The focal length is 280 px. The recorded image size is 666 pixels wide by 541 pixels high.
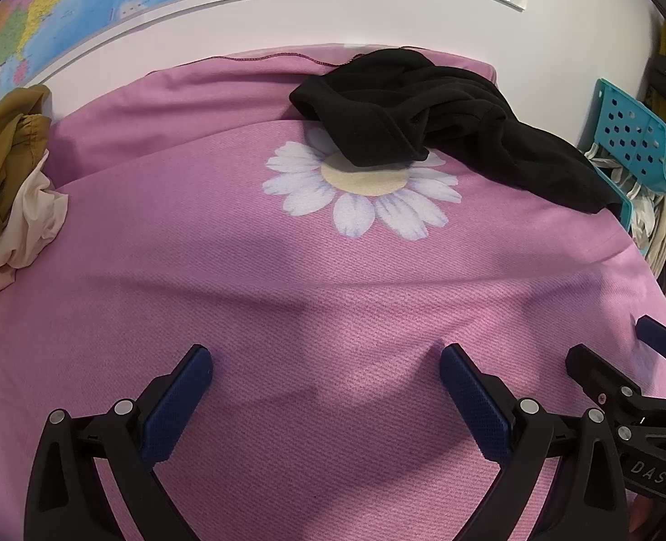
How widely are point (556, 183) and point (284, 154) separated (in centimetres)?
23.8

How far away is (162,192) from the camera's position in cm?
17.8

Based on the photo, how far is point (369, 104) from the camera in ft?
0.543

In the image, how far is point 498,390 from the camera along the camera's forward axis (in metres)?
0.075

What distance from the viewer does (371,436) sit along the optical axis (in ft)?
0.311

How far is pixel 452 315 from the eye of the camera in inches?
4.89

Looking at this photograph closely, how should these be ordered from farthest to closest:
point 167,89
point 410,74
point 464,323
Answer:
point 410,74, point 167,89, point 464,323

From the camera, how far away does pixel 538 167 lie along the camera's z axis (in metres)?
0.183

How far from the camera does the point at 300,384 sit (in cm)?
10.7

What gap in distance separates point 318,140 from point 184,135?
170 millimetres

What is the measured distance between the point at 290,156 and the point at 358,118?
2.57 inches

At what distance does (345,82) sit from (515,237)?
221mm

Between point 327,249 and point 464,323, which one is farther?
point 327,249

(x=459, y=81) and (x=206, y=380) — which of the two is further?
(x=459, y=81)

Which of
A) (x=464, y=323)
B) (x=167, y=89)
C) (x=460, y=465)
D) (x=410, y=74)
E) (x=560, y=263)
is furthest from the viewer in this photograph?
(x=410, y=74)

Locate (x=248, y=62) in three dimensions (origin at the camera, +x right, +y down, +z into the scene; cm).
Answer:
(-8.8, -22.3, 23.0)

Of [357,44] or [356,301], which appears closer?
[356,301]

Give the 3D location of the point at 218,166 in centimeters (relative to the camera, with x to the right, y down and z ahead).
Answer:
(-8.9, -8.1, 19.5)

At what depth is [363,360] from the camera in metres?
0.113

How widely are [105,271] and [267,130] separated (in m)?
0.174

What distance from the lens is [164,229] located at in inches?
6.15

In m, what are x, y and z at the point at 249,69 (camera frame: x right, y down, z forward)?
(-0.087, -0.215, 0.235)

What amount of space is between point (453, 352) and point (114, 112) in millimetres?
387
